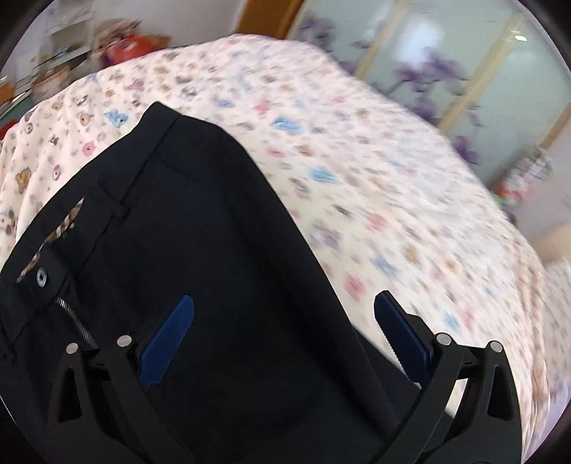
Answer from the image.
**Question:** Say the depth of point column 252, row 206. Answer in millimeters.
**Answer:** 202 mm

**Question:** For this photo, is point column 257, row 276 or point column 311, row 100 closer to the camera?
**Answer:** Point column 257, row 276

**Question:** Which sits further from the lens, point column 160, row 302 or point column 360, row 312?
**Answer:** Point column 360, row 312

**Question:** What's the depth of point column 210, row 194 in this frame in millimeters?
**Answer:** 199 mm

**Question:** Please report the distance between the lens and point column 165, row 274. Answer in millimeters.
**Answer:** 158 mm

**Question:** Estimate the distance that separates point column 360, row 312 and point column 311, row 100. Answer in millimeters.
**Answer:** 442 mm

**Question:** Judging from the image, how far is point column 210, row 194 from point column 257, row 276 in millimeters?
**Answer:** 89 mm

